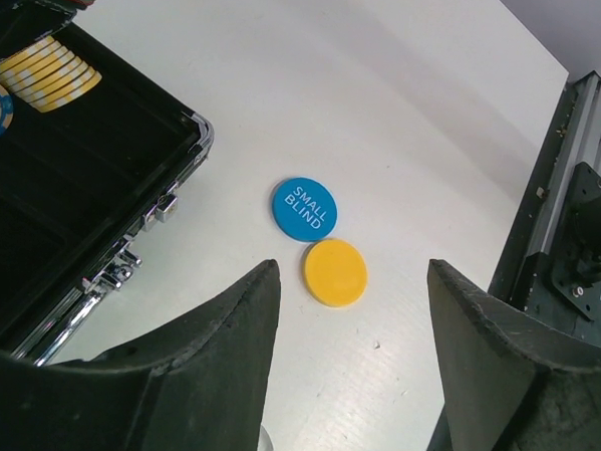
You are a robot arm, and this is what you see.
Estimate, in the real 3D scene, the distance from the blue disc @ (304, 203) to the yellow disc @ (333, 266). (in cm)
~5.2 cm
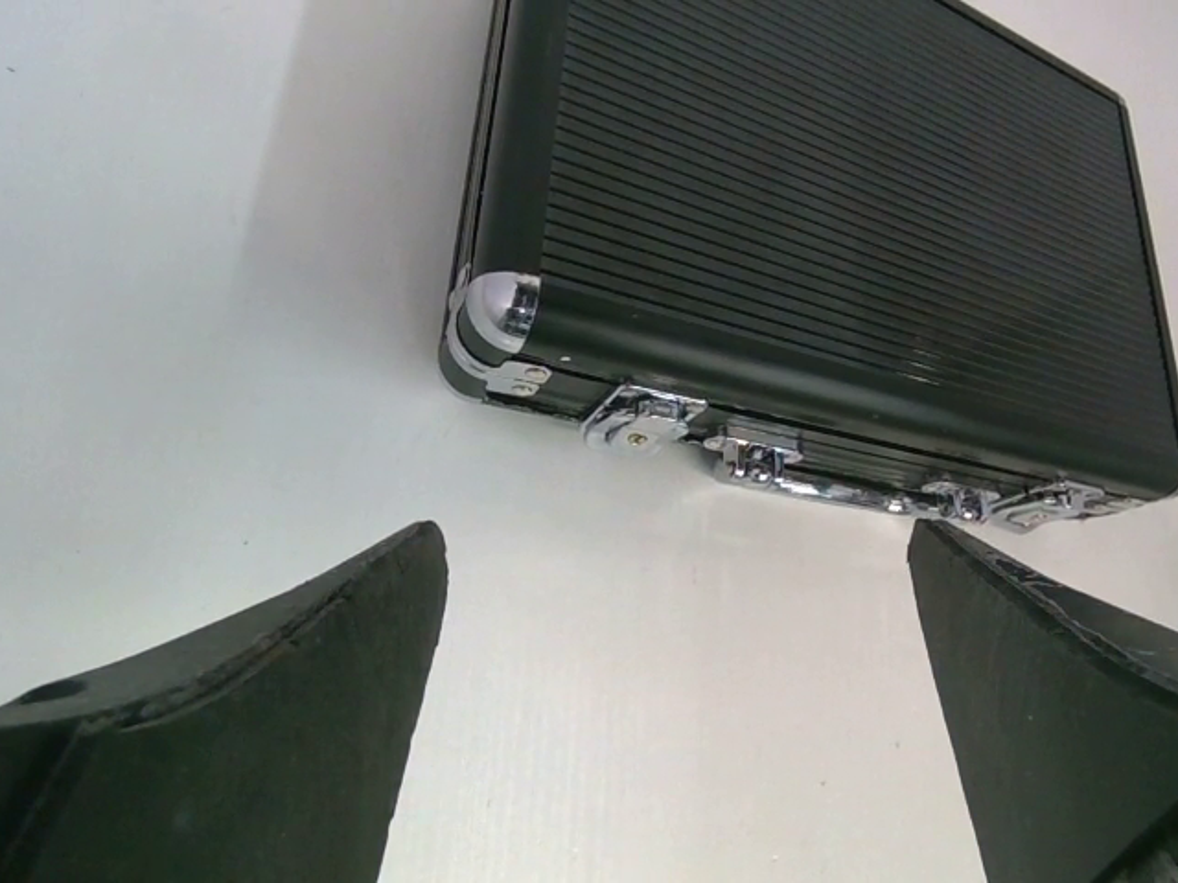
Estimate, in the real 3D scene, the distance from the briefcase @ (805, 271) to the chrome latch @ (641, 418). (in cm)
~7.2 cm
